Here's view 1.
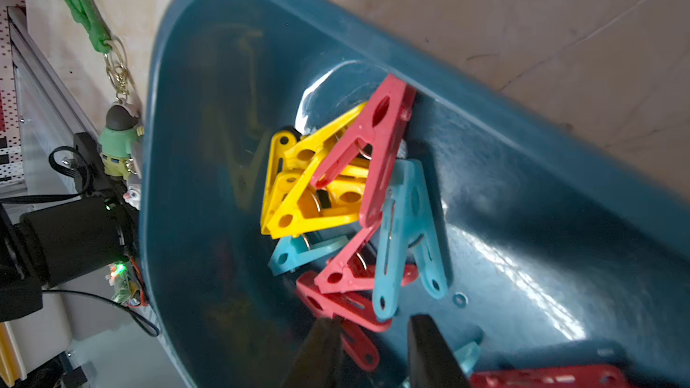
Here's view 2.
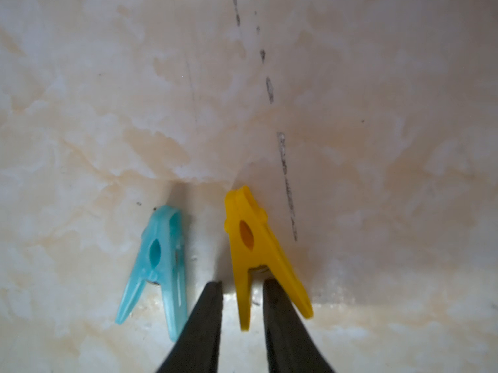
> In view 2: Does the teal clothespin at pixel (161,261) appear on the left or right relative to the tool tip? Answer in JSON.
{"estimate": "left"}
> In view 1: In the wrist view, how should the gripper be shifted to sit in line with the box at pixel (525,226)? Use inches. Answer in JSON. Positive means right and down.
{"right_in": 2.2, "down_in": -0.7}
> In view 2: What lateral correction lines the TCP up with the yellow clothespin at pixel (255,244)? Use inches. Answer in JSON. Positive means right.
{"right_in": 0.2}
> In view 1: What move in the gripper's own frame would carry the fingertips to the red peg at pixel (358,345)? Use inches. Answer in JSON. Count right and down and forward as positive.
{"right_in": -0.2, "down_in": 2.3, "forward_in": 1.6}
